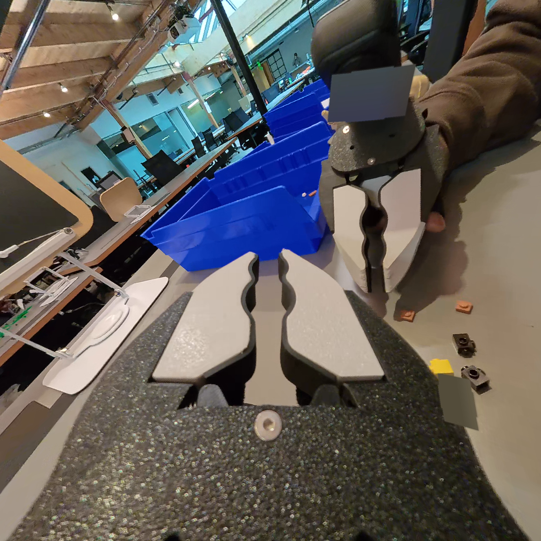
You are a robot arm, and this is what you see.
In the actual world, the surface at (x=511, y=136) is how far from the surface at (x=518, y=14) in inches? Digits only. 4.6
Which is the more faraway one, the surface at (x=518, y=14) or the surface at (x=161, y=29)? surface at (x=161, y=29)
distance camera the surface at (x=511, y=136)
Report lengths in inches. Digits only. 10.7
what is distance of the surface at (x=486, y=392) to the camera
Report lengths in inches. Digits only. 5.1
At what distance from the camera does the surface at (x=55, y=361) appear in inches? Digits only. 16.9
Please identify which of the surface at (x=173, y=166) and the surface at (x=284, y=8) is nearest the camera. surface at (x=173, y=166)
